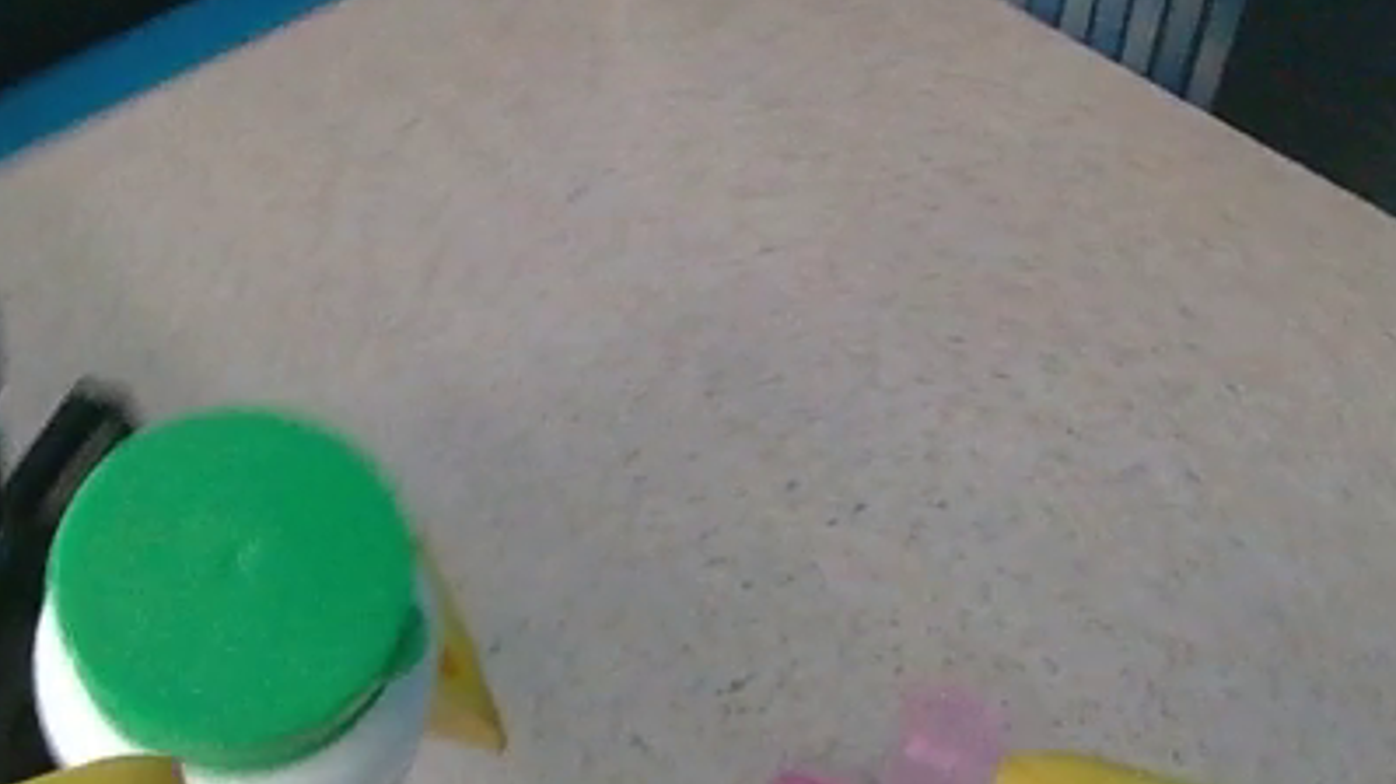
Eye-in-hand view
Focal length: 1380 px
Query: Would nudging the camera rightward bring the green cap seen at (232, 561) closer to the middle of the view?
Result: no
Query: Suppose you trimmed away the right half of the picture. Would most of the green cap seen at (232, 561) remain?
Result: yes
